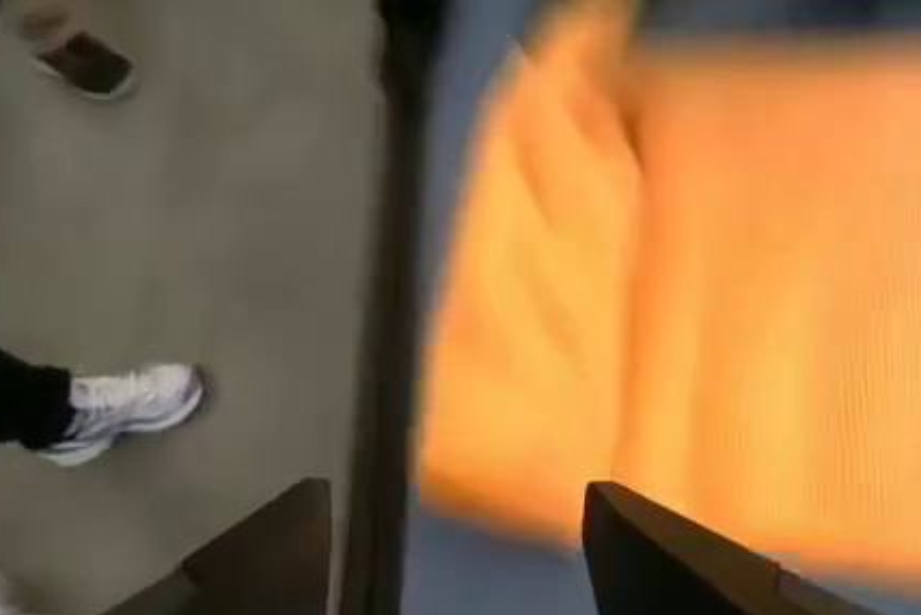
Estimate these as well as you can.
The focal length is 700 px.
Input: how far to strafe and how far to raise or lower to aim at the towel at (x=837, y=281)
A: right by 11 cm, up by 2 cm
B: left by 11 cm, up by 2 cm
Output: A
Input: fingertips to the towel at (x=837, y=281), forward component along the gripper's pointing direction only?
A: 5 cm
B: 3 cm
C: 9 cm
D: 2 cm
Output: C
